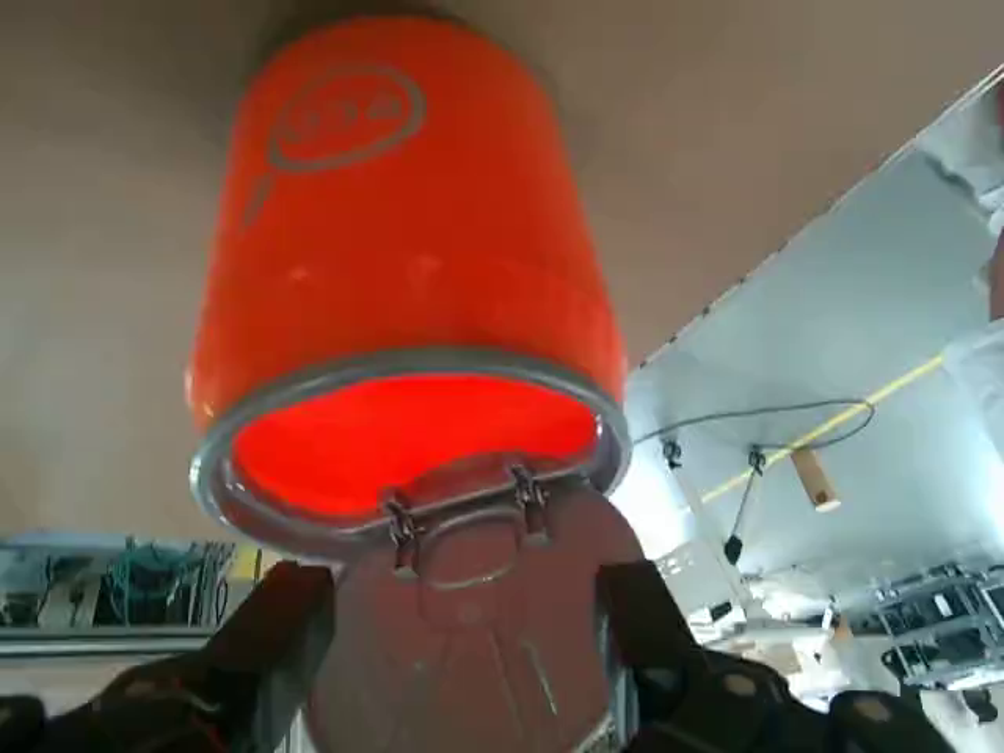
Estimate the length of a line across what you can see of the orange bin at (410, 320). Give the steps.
Actual span ≈ 20.7 cm
Opposite edges: (301, 38), (424, 473)
Span in pixels = √((424 − 301)² + (473 − 38)²) = 452 px
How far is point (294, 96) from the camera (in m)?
0.24
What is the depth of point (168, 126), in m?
0.31
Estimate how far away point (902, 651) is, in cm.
465.3
